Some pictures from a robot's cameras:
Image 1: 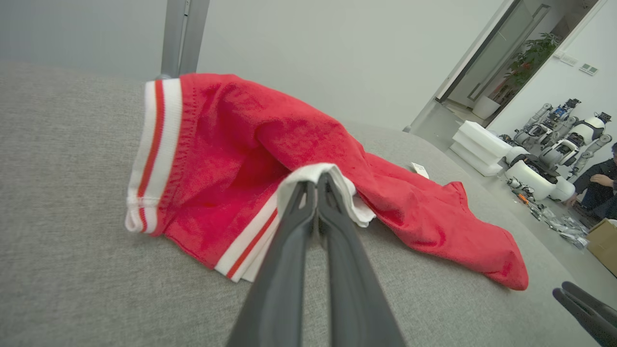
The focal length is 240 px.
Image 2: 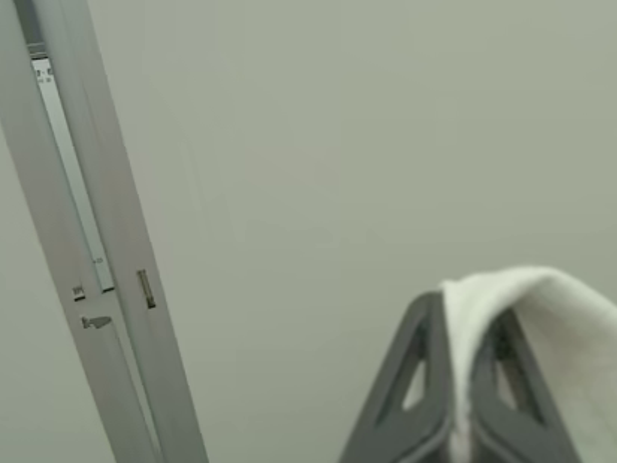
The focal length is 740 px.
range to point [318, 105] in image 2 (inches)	27
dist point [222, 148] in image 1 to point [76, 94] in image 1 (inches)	7
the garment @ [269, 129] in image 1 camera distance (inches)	6
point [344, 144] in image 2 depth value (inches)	28
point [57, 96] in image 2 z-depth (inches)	24
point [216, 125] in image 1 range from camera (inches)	5
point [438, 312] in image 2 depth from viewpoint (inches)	4
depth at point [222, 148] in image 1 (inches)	6
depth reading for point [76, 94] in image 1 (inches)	8
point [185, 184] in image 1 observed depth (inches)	5
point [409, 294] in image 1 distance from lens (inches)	7
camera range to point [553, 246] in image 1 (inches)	57
